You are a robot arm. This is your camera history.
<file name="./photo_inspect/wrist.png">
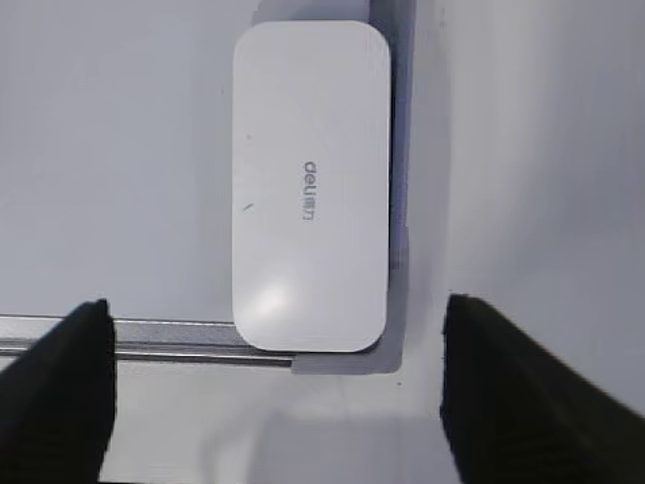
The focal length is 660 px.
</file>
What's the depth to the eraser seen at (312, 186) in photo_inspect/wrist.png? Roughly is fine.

~25 centimeters.

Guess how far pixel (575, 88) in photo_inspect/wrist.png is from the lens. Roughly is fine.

~30 centimeters.

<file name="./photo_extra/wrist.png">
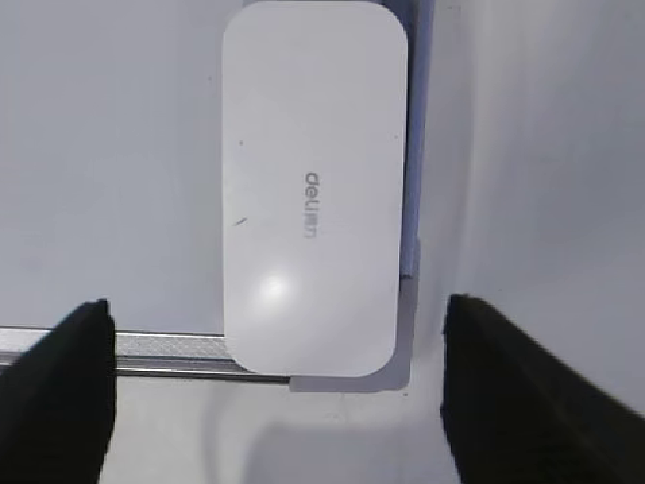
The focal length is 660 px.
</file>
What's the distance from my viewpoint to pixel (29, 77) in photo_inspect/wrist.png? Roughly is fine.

~28 centimeters.

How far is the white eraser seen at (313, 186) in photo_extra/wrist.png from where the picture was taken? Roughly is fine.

~22 centimeters.

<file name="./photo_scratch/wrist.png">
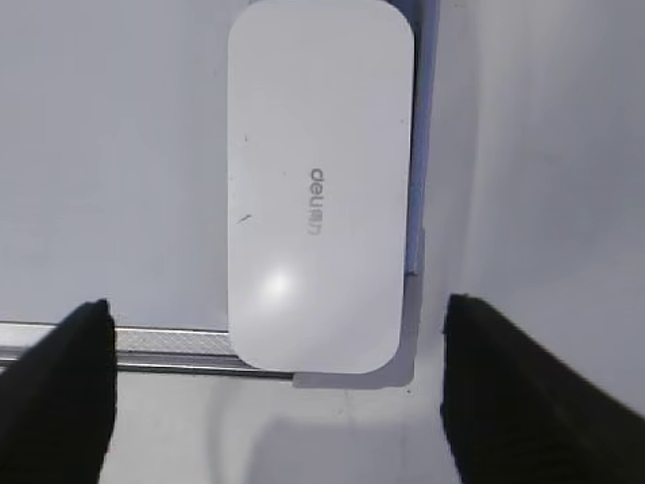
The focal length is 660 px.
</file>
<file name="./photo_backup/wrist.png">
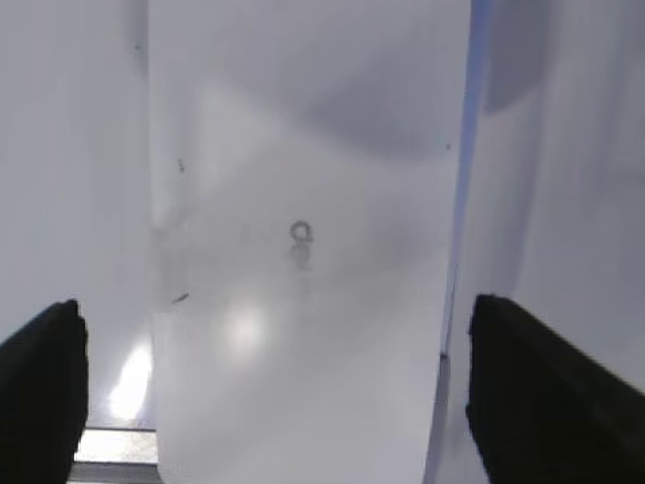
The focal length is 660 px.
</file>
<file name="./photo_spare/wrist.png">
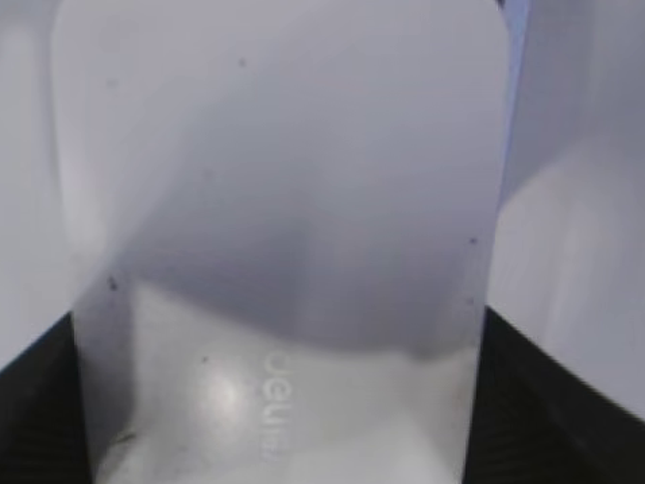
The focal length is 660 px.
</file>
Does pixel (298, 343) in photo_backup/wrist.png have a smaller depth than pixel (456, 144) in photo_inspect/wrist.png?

Yep.

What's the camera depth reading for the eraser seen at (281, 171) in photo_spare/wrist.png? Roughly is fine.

~9 centimeters.

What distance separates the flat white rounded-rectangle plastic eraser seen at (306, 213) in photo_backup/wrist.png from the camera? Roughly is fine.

~13 centimeters.

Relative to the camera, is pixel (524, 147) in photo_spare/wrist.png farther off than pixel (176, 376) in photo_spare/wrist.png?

Yep.

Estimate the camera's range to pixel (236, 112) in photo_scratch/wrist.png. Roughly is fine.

~22 centimeters.

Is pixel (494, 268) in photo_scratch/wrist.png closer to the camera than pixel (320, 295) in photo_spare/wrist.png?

Nope.

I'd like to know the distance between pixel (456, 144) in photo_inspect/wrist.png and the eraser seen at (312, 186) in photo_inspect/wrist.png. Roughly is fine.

~8 centimeters.

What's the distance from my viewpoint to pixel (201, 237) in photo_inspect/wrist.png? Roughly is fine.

~29 centimeters.

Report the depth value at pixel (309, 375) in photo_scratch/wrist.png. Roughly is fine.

~27 centimeters.

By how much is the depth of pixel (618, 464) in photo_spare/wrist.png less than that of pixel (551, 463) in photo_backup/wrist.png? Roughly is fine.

2 centimeters.

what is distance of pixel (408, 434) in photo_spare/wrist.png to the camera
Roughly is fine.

~11 centimeters.

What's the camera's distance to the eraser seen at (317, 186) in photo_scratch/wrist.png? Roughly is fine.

~22 centimeters.

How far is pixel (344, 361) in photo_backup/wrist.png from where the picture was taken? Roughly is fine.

~14 centimeters.

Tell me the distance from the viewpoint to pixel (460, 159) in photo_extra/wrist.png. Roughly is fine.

~26 centimeters.

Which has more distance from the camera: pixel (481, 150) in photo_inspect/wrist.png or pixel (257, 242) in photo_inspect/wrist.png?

Pixel (481, 150) in photo_inspect/wrist.png.

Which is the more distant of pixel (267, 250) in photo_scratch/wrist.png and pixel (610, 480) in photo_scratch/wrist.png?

Pixel (267, 250) in photo_scratch/wrist.png.

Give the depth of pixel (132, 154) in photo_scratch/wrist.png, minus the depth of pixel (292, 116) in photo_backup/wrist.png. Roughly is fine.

12 centimeters.

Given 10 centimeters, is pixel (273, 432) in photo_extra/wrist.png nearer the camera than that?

Nope.

